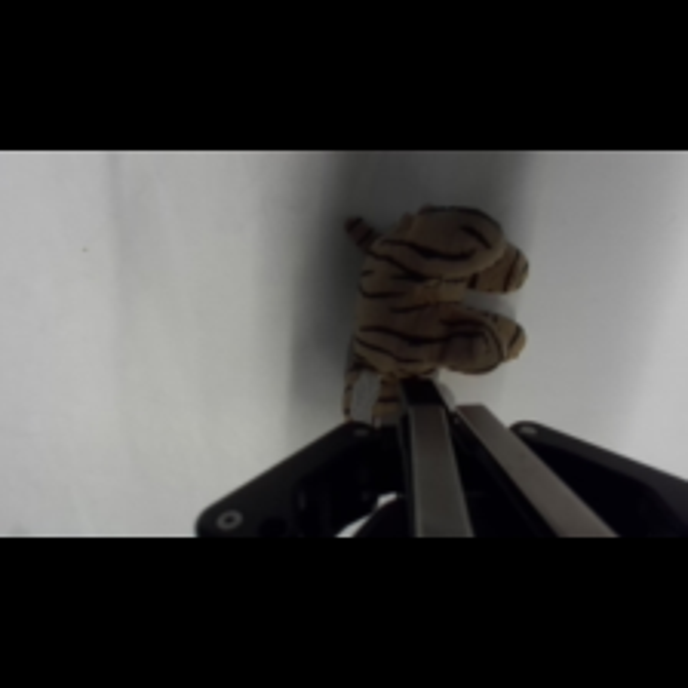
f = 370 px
Does point (385, 339) sit beyond the 0.38 metres mark from the camera?

no

Does the small striped tan-and-brown plush tiger at pixel (434, 308) sit beyond the 0.08 metres mark from the camera?

yes

Does point (145, 511) sit beyond the 0.4 metres mark from the camera?

no

Does point (394, 314) sit beyond the 0.28 metres mark from the camera?

no

Does point (195, 489) sit beyond the 0.5 metres mark from the camera?

no

Does point (87, 176) sit beyond the 0.3 metres mark from the camera?

no

Answer this for the image: point (413, 348) closer to the camera than point (621, 434)?

yes

how far away is the small striped tan-and-brown plush tiger at pixel (434, 308) from point (394, 314)
Reply in plain English.

Straight-line distance, point (394, 314) to the small striped tan-and-brown plush tiger at pixel (434, 308): 0.019 metres.

